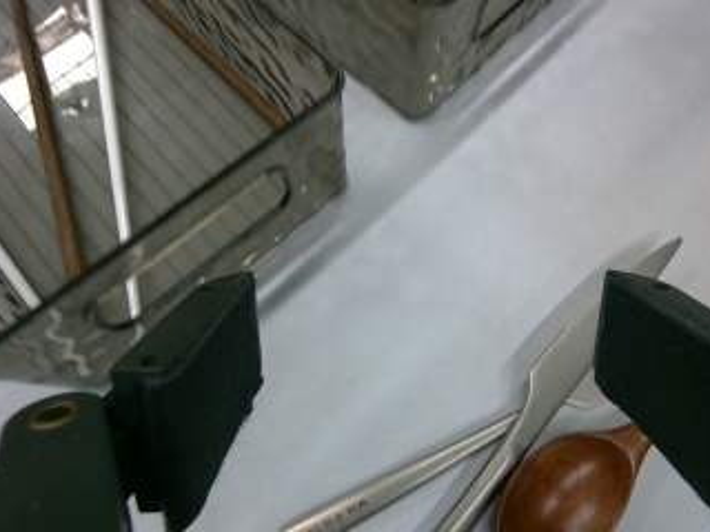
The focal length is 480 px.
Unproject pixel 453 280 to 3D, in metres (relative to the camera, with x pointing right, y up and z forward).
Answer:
(0.046, -0.007, 0.221)

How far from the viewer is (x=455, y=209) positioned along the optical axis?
0.232 meters

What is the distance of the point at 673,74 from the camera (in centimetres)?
24.9

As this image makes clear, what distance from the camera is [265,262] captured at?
22.8 cm

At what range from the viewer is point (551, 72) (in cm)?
25.3

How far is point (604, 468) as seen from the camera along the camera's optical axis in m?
0.182

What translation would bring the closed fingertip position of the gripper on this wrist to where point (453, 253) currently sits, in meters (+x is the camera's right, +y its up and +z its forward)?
(0.029, 0.013, 0.113)

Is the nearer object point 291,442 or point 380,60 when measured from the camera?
point 291,442

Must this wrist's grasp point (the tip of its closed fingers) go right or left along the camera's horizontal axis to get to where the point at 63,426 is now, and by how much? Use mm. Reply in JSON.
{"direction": "left", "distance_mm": 55}

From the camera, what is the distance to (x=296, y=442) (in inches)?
8.02

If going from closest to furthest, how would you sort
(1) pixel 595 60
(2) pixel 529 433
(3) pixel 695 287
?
(2) pixel 529 433, (3) pixel 695 287, (1) pixel 595 60

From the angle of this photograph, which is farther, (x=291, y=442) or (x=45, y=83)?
(x=45, y=83)

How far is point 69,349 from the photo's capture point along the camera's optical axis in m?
0.171

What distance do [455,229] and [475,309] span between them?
0.040 meters

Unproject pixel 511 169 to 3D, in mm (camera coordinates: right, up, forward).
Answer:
(79, 48, 237)

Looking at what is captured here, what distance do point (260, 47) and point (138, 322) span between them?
12.4cm

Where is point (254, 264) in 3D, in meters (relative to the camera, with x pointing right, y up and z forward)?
(-0.046, 0.000, 0.227)

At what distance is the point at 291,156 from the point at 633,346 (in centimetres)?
12.8

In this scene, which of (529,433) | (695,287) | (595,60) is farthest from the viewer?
(595,60)

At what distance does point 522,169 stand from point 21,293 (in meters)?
0.241

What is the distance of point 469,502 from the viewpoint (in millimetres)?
188

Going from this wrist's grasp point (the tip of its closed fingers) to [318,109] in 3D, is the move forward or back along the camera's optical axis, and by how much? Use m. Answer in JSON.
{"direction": "forward", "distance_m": 0.052}

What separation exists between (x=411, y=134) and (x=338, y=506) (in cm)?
17.6

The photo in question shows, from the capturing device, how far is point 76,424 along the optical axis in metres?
0.064

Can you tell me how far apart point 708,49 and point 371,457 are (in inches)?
11.09

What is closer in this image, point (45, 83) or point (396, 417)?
point (396, 417)

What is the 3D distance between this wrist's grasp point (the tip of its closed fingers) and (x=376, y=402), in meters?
0.108
